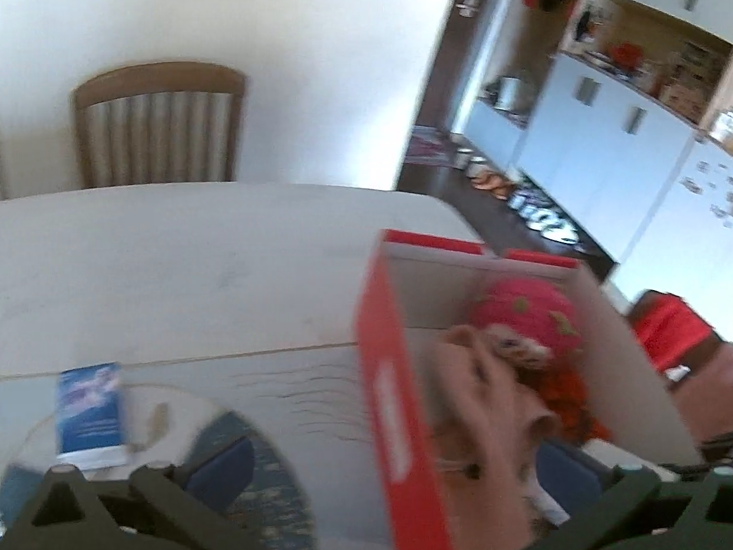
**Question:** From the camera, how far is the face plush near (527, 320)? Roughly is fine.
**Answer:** Approx. 32 centimetres

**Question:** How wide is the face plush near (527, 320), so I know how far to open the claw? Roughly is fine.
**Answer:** Approx. 7 centimetres

